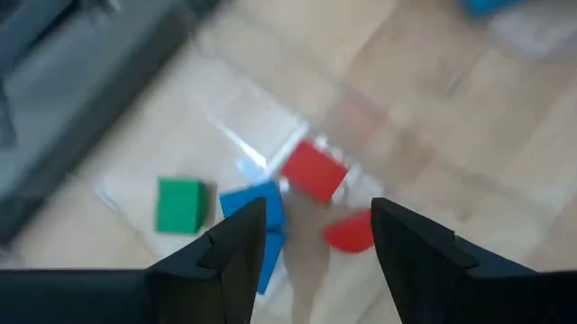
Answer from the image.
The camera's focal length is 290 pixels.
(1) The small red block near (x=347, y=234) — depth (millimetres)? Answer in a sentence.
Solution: Seen from the camera, the small red block near (x=347, y=234) lies at a depth of 180 mm.
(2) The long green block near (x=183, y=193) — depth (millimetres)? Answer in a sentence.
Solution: Seen from the camera, the long green block near (x=183, y=193) lies at a depth of 194 mm.
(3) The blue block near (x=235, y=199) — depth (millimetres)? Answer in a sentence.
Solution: Seen from the camera, the blue block near (x=235, y=199) lies at a depth of 191 mm.
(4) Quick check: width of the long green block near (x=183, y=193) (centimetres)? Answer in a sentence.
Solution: To grasp the long green block near (x=183, y=193), the gripper must open about 3.2 cm.
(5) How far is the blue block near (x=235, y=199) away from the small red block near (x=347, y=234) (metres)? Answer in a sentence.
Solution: The estimated distance from the small red block near (x=347, y=234) to the blue block near (x=235, y=199) is 0.075 m.
